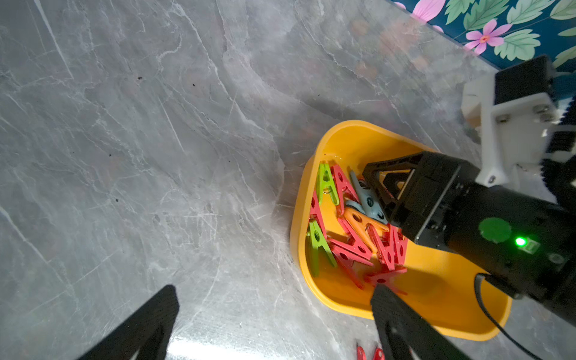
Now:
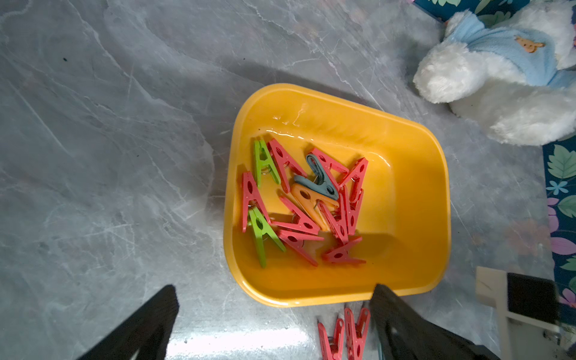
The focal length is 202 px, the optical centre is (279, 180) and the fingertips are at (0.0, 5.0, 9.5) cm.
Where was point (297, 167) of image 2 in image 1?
[353, 192]
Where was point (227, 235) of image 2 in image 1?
[297, 239]
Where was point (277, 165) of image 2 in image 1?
[337, 188]
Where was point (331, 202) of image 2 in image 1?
[381, 226]
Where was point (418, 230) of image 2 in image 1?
[472, 276]
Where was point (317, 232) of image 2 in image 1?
[369, 258]
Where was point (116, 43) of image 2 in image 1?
[227, 75]
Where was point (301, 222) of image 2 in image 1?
[355, 244]
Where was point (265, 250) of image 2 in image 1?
[319, 260]
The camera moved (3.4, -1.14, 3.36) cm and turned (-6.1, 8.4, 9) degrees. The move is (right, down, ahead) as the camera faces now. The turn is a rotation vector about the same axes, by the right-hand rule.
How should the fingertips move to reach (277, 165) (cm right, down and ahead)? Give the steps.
Match in image 1: (337, 188)
Lens distortion: small
With the camera's turn undone = (337, 188) rotated by (6.1, -8.4, -9) degrees = (305, 160)
Parallax in x = 305 - 277 = 28 px
Pixels from centre = 305 - 279 = 26 px
Depth = (focal length × move right - pixels from centre × move ahead) / parallax = (202 × 3.4 - 26 × 3.36) / 28 = (686.8 - 87.36) / 28 = 599.44 / 28 = 21.4 cm
Right of the camera = (x - centre x) × depth / focal length = (277 - 279) × 21.4 / 202 = -0.2 cm
Down from the camera = (y - centre y) × depth / focal length = (165 - 180) × 21.4 / 202 = -1.6 cm
From the fingertips = (right, down, depth) - fingertips = (-0.2, -1.6, 21.4) - (0.0, 5.0, 9.5) = (-0.2, -6.6, 11.9) cm
Would the fingertips close on that exact spot? no
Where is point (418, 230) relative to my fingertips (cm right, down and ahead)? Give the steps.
Match in image 1: (472, 276)
Lens distortion: small, but non-square pixels can throw off triangulation
Depth ≈ 24.5 cm
Right of the camera ≈ 17.0 cm
Down from the camera ≈ 5.7 cm
From the fingertips = (right, down, depth) - fingertips = (17.0, 5.7, 24.5) - (0.0, 5.0, 9.5) = (17.0, 0.7, 15.0) cm
Would the fingertips close on that exact spot? no
